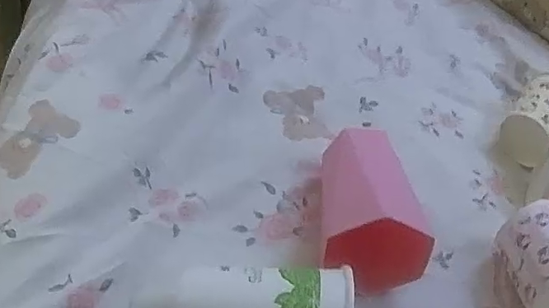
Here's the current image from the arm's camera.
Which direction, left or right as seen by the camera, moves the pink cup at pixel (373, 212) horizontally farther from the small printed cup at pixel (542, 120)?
left
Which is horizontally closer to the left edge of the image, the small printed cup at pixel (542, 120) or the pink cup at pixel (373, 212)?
the pink cup
